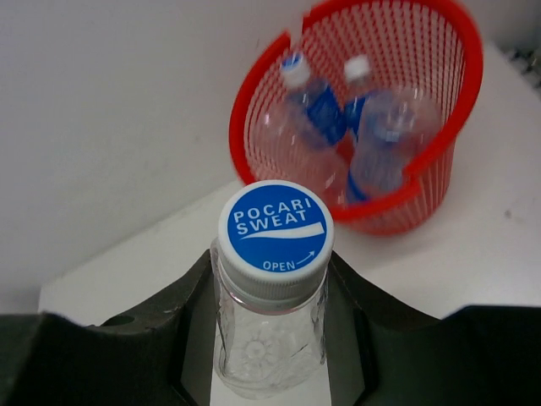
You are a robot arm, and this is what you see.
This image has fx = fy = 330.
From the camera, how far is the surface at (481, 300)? The camera sees the surface at (481, 300) at a depth of 38.0 cm.
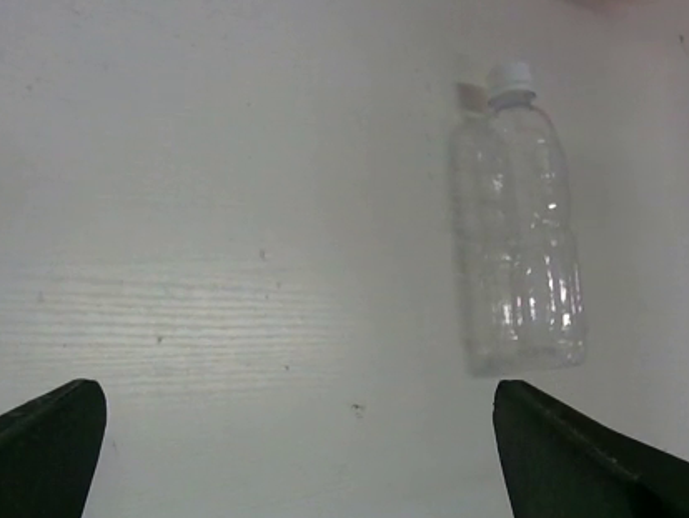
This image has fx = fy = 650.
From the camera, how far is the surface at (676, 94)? The camera sees the surface at (676, 94) at a depth of 65.8 cm.
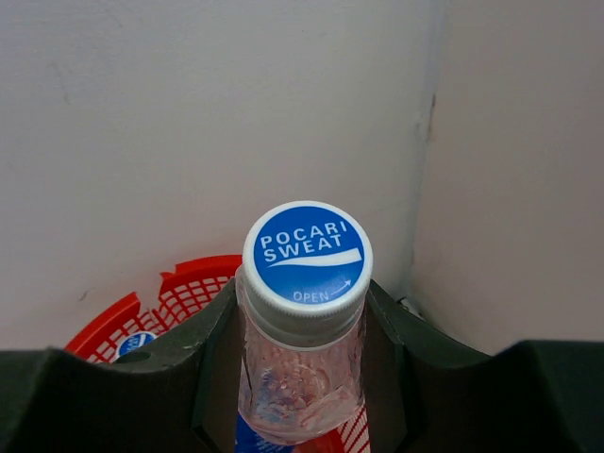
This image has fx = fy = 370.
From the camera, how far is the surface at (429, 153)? The camera sees the surface at (429, 153) at a depth of 36.5 cm.
